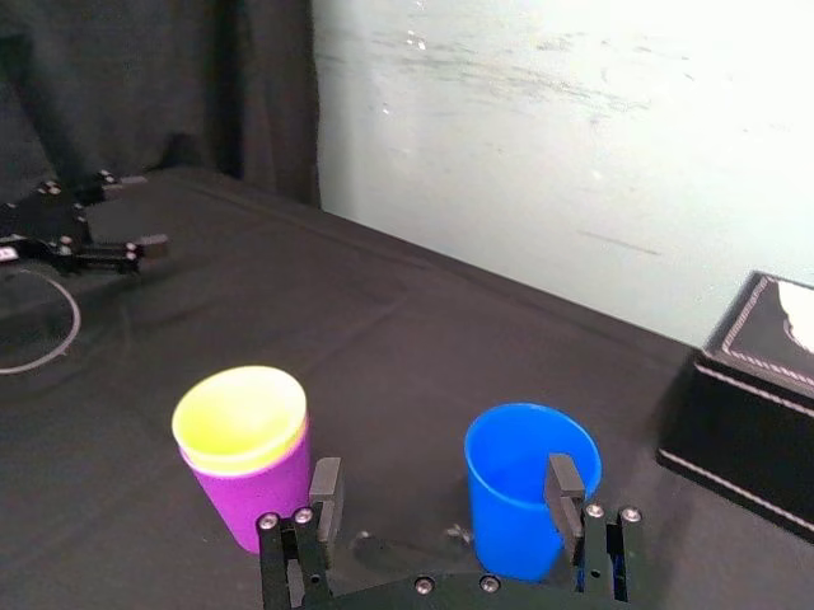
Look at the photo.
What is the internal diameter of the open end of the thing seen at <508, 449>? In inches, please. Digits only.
2.3

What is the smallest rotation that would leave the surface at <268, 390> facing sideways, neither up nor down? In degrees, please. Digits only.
15

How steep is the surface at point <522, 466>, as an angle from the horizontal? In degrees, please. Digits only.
86

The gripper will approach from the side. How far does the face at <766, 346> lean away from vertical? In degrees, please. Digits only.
90

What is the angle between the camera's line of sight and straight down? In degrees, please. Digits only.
57

